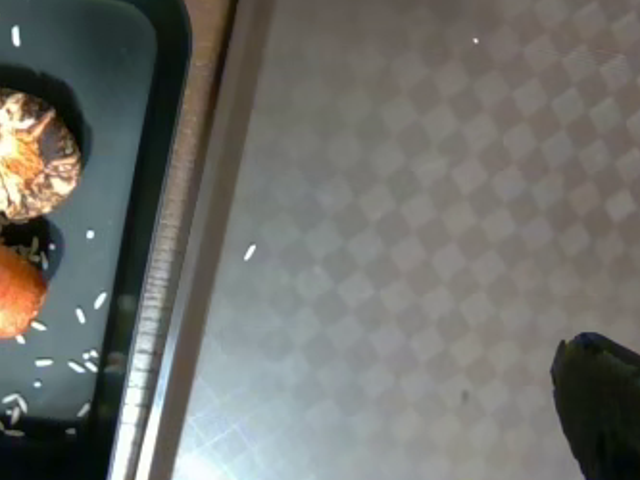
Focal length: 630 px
Q1. Say whether the arm needs to shift left or right to align with the black tray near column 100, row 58.
A1. left

Q2. How far to go forward till I'm level with the black tray? No need to be exact.
A2. about 14 centimetres

